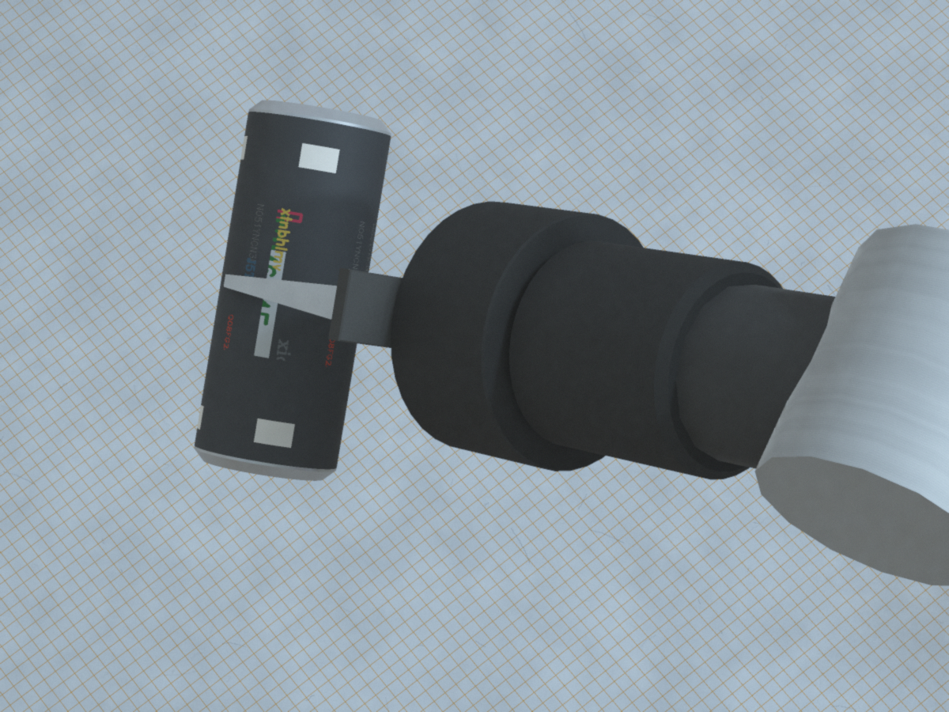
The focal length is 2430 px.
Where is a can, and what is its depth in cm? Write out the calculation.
Location: (288, 236)
Edge pixels: (262, 475), (322, 108)
Apparent span = sqrt((322 - 262)^2 + (475 - 108)^2) = 372 px
Real span: about 13.3 cm
Depth = focal length * real span / apparent span = 2430 * 13.3 / 372 = 86.9 cm
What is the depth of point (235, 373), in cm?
87.3
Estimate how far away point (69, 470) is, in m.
1.863
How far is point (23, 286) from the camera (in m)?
1.924
